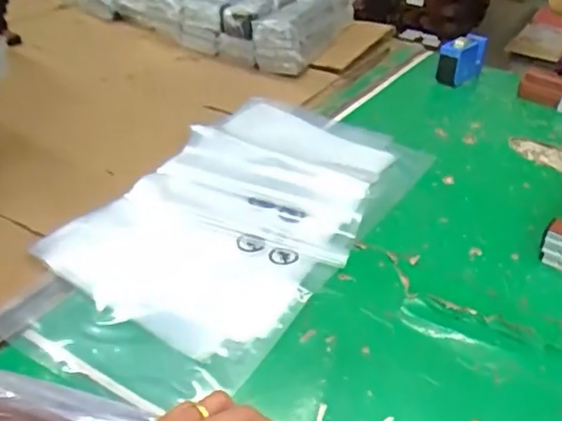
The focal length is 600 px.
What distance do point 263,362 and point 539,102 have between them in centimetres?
76.9

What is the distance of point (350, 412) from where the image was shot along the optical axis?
535 mm

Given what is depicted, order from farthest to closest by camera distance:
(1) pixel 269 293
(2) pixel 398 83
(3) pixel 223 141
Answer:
(2) pixel 398 83 > (3) pixel 223 141 > (1) pixel 269 293

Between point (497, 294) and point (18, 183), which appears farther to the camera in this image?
point (18, 183)

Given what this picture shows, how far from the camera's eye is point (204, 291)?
64.6 cm

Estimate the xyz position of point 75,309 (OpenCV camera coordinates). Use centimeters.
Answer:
(-20.2, 9.8, 60.7)

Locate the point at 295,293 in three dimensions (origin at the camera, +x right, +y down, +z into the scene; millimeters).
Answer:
(16, 89, 642)

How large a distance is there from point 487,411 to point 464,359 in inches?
2.41

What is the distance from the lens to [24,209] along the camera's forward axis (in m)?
0.877

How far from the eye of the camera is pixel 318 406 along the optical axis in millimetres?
535

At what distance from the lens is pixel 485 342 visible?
60.5 cm

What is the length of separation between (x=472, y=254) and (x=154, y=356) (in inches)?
15.54

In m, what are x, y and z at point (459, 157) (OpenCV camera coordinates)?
(0.272, -0.082, 0.902)

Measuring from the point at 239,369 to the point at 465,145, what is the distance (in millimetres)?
546

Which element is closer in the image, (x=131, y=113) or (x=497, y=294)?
(x=497, y=294)

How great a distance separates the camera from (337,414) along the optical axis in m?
0.532

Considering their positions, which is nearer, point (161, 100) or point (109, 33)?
point (161, 100)

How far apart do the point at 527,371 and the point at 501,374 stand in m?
0.025

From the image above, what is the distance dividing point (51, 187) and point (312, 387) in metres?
0.525

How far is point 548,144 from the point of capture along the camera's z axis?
942 millimetres

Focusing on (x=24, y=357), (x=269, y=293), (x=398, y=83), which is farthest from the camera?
(x=398, y=83)

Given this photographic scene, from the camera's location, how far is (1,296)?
609mm

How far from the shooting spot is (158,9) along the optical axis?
114.1 centimetres
